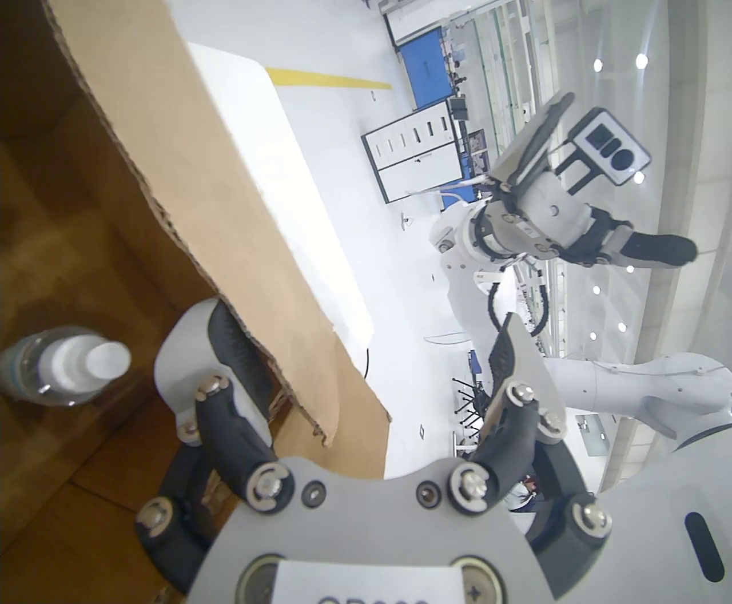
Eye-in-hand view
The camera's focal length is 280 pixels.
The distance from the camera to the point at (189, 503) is 7 cm.
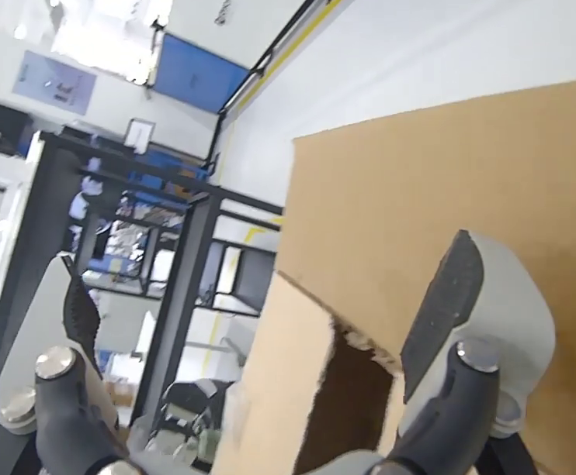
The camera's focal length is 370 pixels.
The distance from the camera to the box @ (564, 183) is 11 cm.
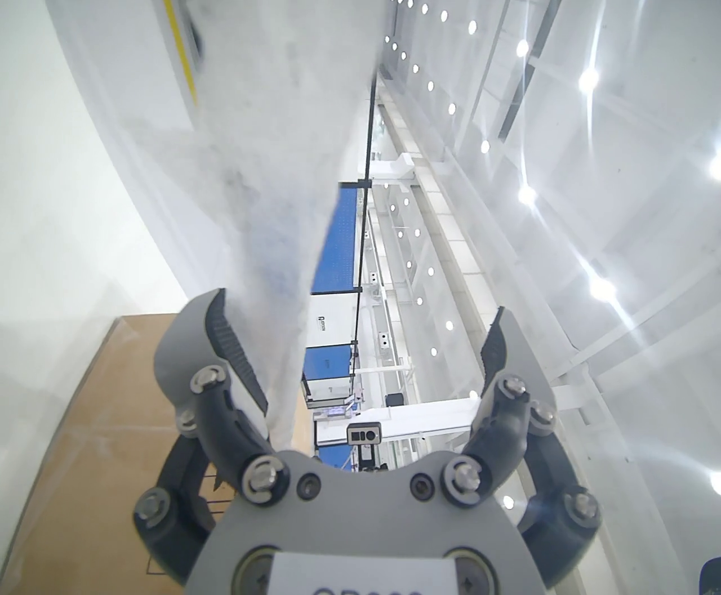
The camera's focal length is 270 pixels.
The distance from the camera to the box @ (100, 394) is 21 cm.
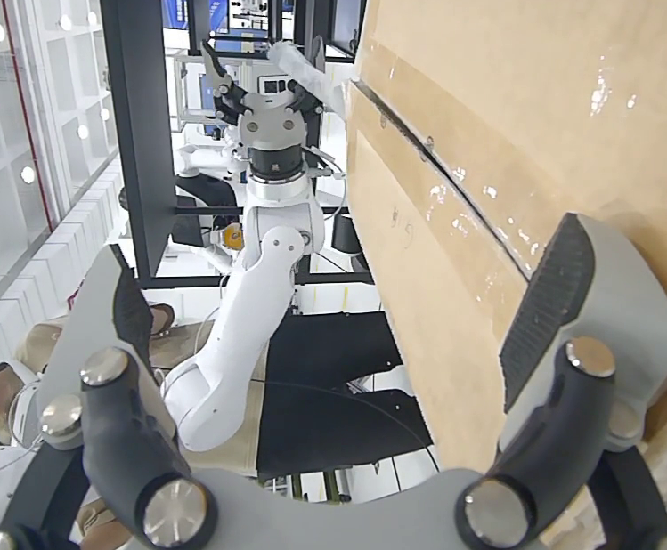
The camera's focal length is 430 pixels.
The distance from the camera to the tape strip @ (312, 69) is 43 cm.
